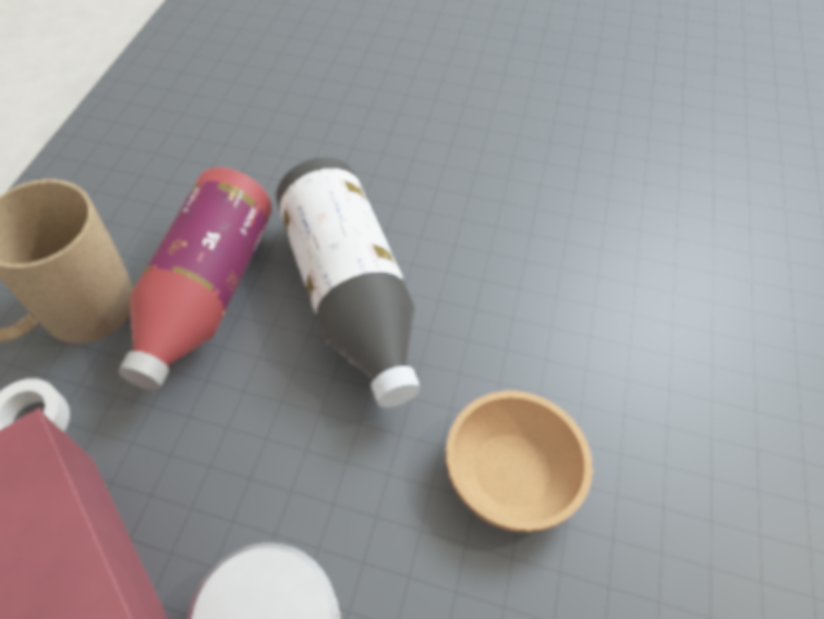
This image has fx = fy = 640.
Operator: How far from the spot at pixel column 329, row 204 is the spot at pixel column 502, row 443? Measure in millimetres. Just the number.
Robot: 213
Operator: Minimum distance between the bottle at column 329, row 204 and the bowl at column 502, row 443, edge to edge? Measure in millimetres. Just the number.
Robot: 31
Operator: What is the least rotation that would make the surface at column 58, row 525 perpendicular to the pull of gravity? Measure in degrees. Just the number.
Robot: 0
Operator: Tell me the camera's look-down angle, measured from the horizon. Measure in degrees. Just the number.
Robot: 56
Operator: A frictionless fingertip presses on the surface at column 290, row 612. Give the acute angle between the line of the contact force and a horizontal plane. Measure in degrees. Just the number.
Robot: 90
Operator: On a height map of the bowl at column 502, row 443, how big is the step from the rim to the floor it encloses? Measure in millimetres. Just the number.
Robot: 26
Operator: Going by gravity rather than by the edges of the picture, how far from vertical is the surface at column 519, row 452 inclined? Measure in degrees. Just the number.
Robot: 90
